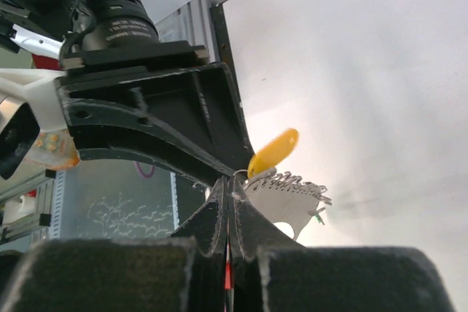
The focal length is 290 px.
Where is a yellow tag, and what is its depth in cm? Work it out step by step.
Location: (275, 151)
Opposite edges: (266, 146), (279, 162)
Span in pixels = sqrt((279 - 266)**2 + (162 - 146)**2) = 21 px
Real span ~ 1.3 cm
Depth = focal length * real span / span in pixels = 290 * 1.3 / 21 = 18.0 cm
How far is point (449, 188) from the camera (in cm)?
32.5
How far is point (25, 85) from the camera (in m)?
0.157
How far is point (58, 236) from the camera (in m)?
0.650
